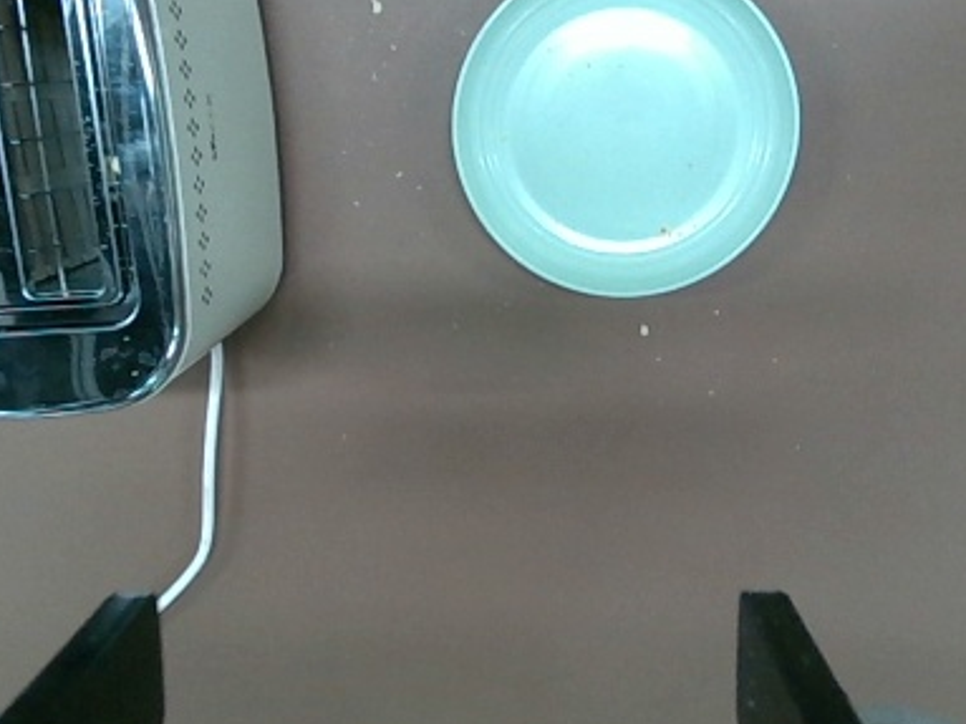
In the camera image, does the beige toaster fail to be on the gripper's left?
no
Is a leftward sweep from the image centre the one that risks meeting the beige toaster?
yes
